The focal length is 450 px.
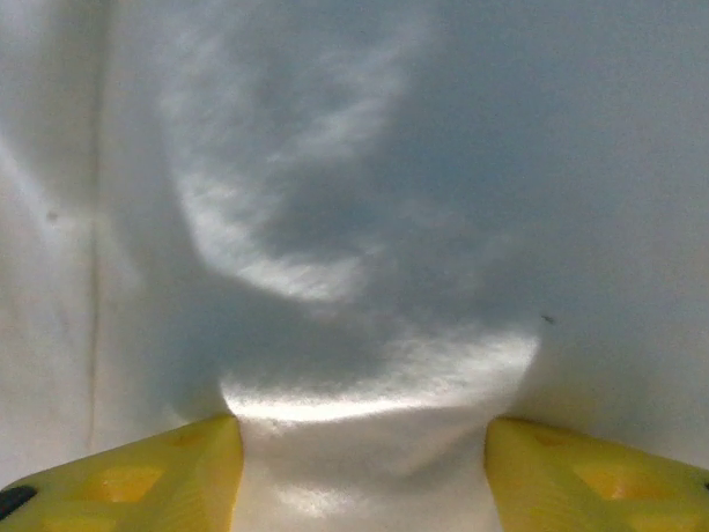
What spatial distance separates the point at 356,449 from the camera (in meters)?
0.095

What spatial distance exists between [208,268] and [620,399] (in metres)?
0.082

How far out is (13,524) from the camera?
0.057m

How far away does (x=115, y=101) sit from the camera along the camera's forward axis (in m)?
0.076

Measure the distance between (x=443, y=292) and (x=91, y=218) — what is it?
67mm

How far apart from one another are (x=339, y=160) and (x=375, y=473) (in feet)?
0.217

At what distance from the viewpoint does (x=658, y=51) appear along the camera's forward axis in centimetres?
6.2

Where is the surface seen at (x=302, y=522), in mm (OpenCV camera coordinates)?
(-12, 61, 106)

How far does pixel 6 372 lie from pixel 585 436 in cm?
12.4

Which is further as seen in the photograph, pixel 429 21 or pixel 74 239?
pixel 74 239

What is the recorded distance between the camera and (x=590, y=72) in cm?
6.4

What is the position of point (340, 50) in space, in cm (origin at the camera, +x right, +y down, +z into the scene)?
(-0.2, -3.2, 6.8)

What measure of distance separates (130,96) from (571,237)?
77mm

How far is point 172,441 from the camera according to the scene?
79mm

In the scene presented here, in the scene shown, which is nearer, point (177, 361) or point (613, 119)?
point (613, 119)

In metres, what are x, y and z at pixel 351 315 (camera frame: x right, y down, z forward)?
(-0.001, 0.009, 0.084)

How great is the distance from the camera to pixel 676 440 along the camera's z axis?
86 mm

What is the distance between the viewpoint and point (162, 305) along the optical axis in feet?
0.296

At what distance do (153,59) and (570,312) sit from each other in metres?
0.082

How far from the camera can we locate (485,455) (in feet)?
0.311
